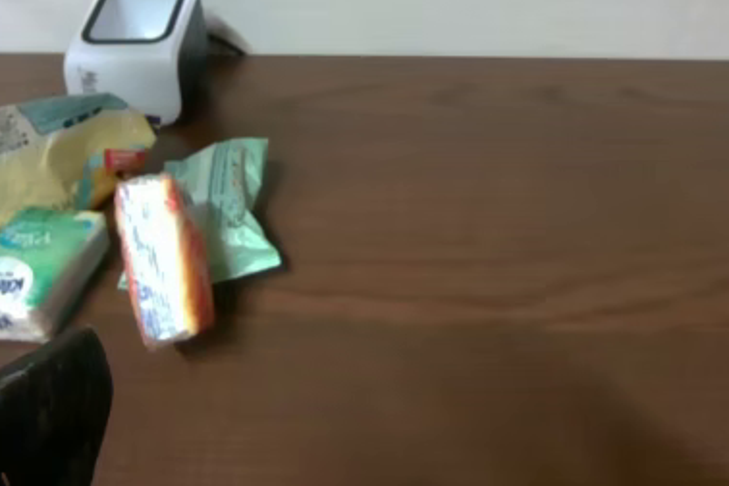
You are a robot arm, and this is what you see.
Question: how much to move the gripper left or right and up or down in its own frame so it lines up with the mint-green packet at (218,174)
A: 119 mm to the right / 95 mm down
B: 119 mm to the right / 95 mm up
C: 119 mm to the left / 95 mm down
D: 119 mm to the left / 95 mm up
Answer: C: 119 mm to the left / 95 mm down

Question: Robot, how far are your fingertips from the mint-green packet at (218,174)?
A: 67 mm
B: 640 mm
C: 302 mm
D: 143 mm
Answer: C: 302 mm

